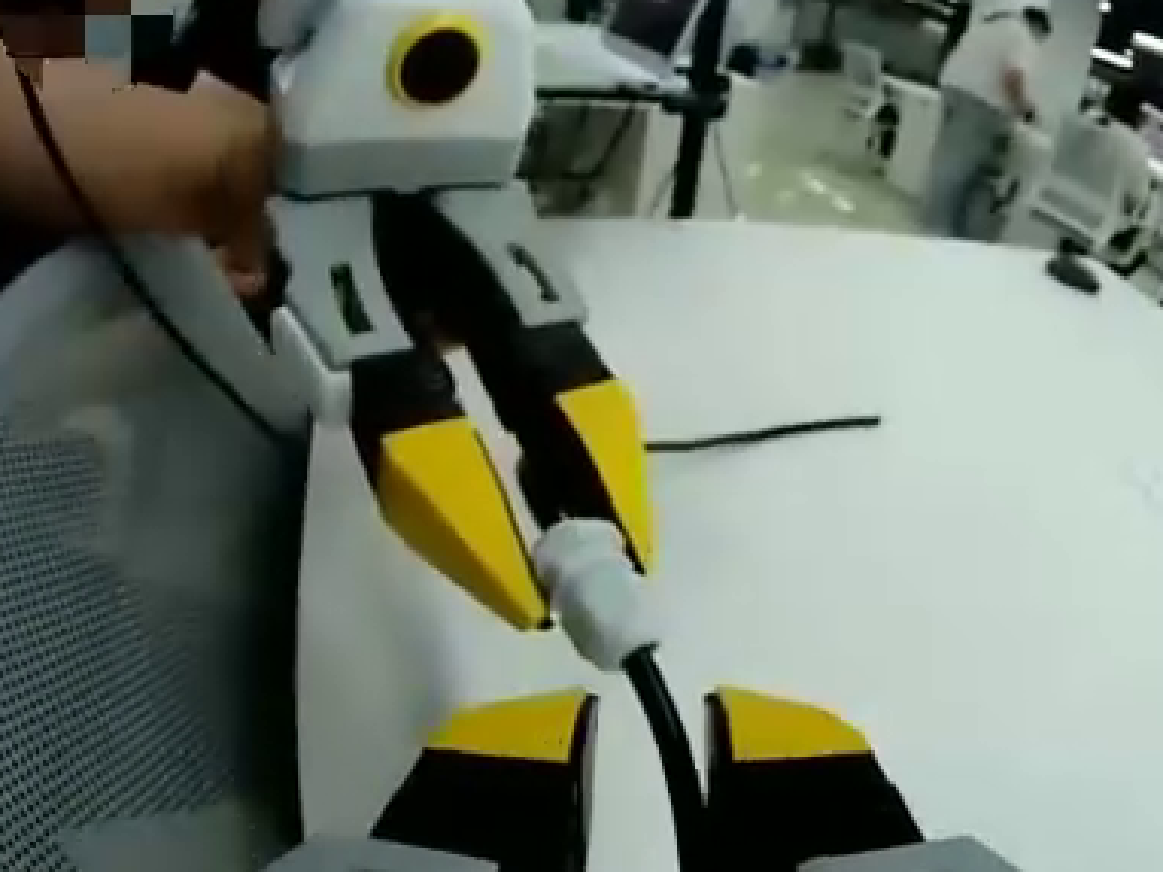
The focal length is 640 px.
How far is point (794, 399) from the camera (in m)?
0.424
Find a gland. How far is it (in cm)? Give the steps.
Location: (584, 584)
Opposite edges: (551, 616), (637, 570)
Size in the image = sqrt((637 - 551)^2 + (616 - 570)^2) = 98 px
True size: about 2.0 cm
Depth = focal length * true size / size in the image = 640 * 2.0 / 98 = 13.1 cm
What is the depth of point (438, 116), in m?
0.166
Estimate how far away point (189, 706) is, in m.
0.175
